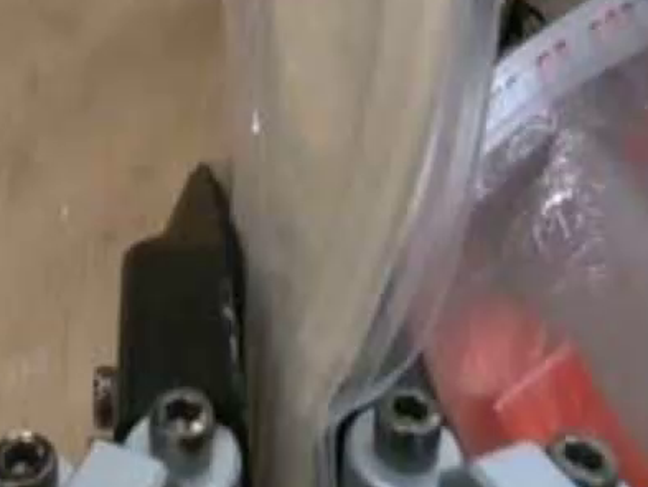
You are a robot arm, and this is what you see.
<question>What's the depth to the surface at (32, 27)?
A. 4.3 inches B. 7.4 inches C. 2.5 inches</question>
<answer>B</answer>
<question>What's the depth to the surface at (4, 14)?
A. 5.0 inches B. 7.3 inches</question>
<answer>B</answer>
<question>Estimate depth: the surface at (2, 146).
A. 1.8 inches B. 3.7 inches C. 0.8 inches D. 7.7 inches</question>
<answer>D</answer>
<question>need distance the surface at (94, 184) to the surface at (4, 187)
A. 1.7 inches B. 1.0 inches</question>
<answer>B</answer>
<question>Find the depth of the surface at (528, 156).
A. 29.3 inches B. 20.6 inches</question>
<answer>B</answer>
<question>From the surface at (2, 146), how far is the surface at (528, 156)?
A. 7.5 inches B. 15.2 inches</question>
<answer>B</answer>
